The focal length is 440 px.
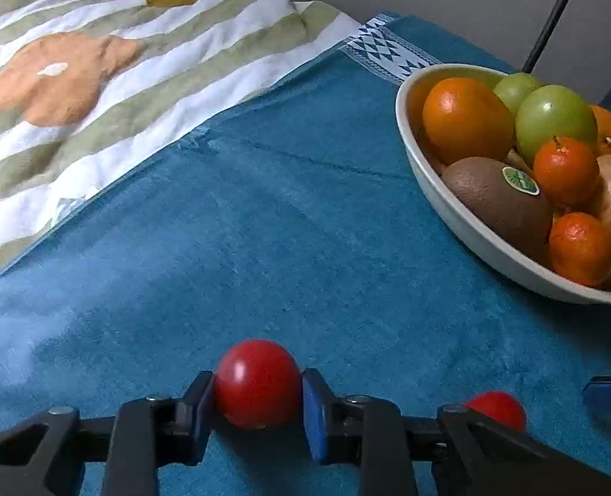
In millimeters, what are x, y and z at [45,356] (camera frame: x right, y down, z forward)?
(-107, 44, 157)

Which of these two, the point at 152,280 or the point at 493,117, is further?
the point at 493,117

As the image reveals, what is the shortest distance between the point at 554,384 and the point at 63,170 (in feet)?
1.772

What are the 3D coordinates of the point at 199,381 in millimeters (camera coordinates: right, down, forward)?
(-34, 43, 136)

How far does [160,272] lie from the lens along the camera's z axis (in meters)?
0.190

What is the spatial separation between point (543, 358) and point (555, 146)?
10.6cm

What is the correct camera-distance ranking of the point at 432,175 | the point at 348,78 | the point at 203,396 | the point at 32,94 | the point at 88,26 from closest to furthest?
the point at 203,396, the point at 432,175, the point at 348,78, the point at 32,94, the point at 88,26

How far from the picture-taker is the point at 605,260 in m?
0.180

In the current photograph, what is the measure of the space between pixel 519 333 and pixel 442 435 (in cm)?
12.8

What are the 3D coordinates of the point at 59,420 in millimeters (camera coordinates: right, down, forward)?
(-55, 39, 84)

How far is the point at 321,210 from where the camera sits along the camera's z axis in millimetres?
227

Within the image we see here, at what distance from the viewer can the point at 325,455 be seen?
0.335 ft

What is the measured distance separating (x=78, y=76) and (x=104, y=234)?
0.528 m

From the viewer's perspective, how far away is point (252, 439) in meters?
0.154

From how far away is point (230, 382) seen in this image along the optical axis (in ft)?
0.456

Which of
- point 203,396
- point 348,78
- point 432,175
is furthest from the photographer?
point 348,78

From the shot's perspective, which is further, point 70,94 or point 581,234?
point 70,94

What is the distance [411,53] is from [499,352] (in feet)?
0.891

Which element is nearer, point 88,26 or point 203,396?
point 203,396

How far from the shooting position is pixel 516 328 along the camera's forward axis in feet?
0.652

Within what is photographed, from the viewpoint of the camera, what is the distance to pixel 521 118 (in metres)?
0.231

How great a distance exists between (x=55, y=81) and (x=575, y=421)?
73.0 centimetres

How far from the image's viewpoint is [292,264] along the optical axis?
204 millimetres
